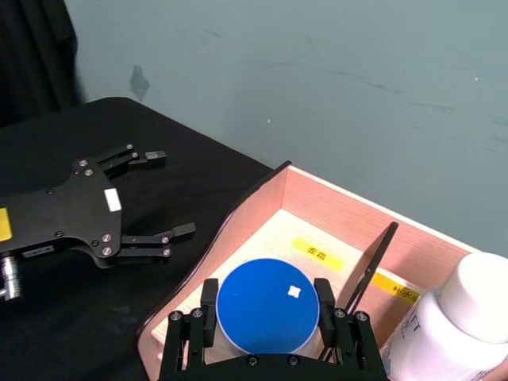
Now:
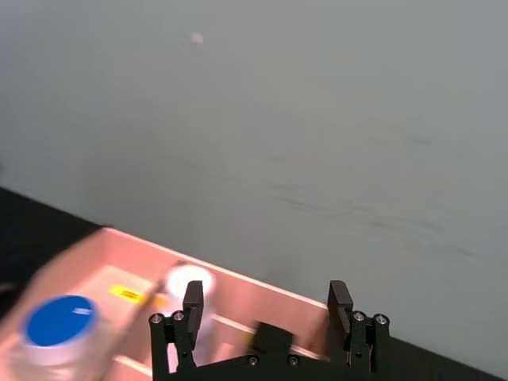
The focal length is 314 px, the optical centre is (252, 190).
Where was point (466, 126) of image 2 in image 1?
out of view
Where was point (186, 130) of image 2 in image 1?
[381, 34]
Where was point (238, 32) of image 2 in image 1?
out of view
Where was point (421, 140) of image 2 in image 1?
out of view
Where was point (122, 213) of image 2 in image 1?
[269, 142]
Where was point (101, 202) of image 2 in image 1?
[246, 128]
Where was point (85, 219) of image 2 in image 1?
[226, 145]
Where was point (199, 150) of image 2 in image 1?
[395, 64]
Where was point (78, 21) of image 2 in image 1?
out of view
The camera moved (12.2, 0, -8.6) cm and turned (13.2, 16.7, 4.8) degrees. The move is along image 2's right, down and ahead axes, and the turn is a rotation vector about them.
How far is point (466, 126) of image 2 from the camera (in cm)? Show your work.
Same point in image 1: out of view, so can't triangulate
Depth ~ 35.2 cm
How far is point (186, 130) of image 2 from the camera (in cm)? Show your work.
Same point in image 1: (381, 34)
Lens distortion: small
With the camera's turn undone = (381, 34) rotated by (-13.2, -16.7, -4.8) degrees = (268, 118)
Parallax in x = 268 - 186 = 82 px
Pixels from centre = 268 - 252 = 16 px
Depth = (focal length * move right - pixels from centre * move ahead) / parallax = (314 * 12.2 - 16 * (-8.6)) / 82 = (3830.8 - (-137.6)) / 82 = 3968.4 / 82 = 48.4 cm
